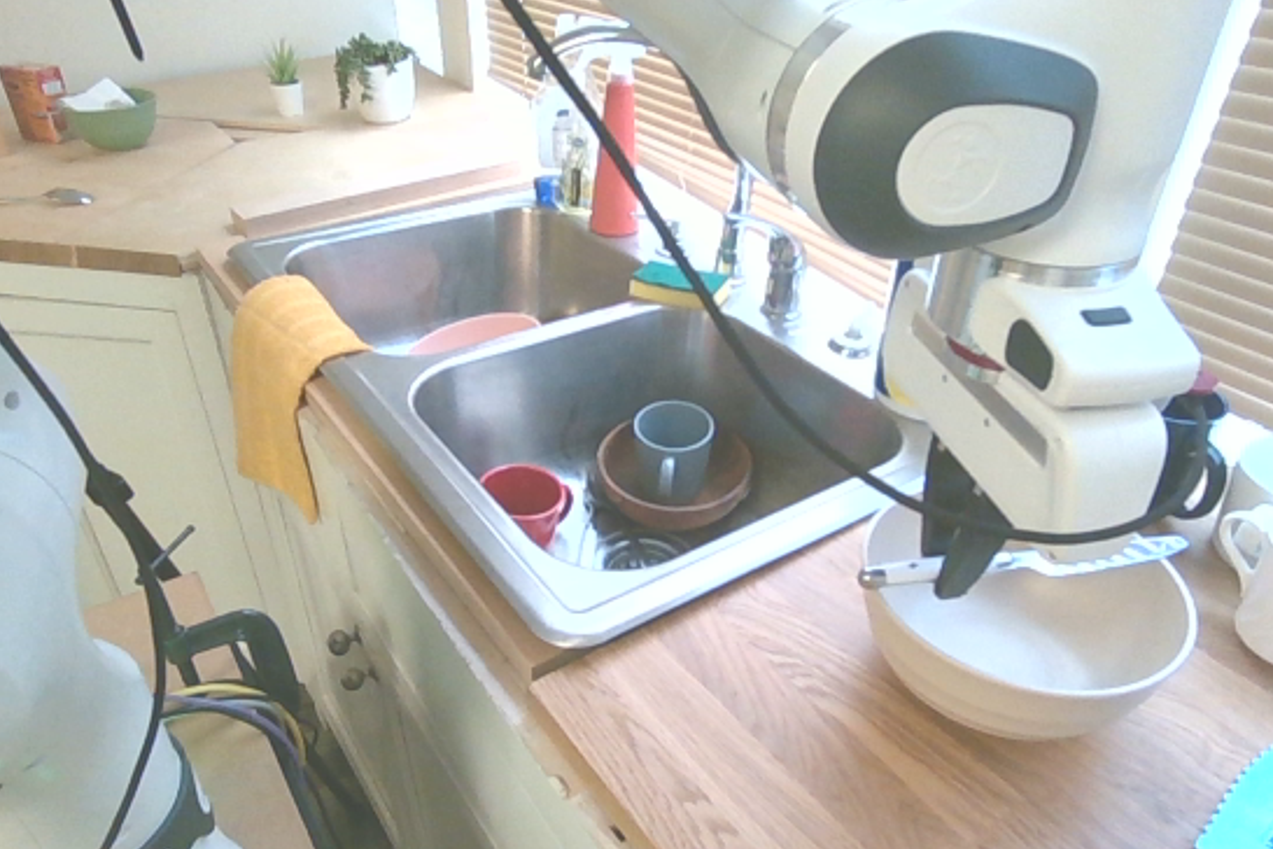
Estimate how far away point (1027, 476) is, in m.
0.429
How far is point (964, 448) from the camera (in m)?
0.482
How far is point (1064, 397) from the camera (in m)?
0.377
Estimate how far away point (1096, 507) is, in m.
0.395
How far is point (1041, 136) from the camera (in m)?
0.336
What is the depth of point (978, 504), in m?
0.487
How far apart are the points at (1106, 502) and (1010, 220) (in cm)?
13.1
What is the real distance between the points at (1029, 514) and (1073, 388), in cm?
7.8
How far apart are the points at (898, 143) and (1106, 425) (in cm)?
15.3
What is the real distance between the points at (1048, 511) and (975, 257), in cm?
11.9
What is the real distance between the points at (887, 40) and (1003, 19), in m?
0.045
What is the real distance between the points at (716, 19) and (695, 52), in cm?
1.6
